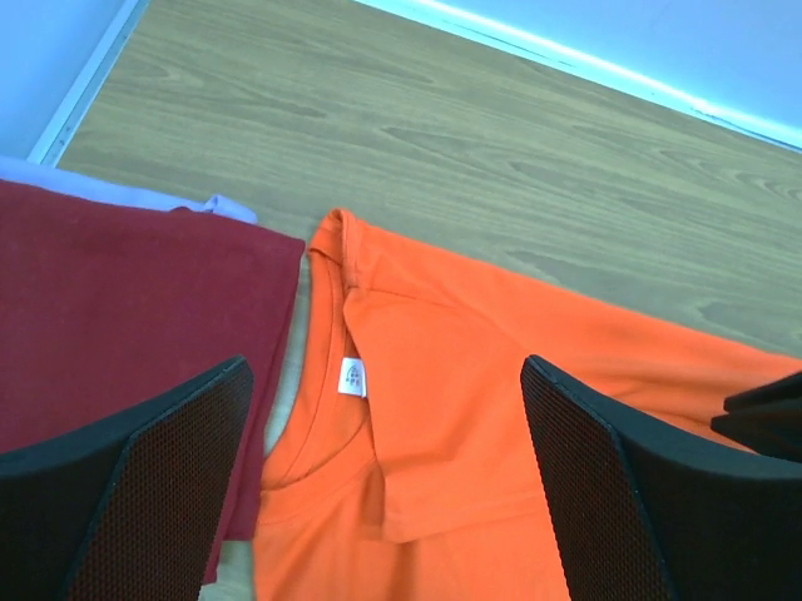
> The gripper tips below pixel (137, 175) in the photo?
yes
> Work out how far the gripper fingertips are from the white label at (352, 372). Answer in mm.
205
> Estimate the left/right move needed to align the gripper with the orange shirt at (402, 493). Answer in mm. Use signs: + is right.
+5
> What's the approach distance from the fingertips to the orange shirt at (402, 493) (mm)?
31
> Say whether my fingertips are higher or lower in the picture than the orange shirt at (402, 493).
higher
